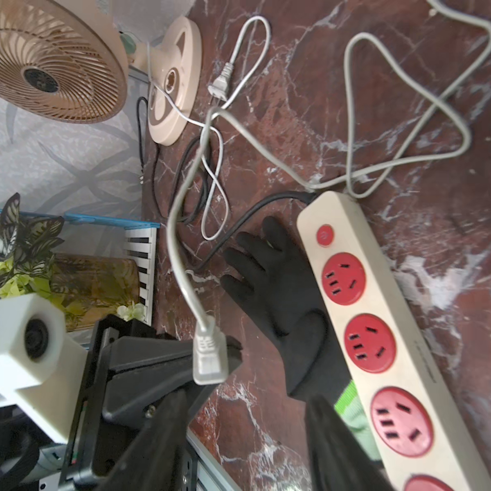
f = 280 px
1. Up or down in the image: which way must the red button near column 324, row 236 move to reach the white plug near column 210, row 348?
down
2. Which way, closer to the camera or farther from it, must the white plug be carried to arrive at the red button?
farther
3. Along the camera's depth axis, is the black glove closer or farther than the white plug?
farther
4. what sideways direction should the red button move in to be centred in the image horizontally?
left
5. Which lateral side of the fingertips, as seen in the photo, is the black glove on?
right
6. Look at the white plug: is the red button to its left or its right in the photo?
right
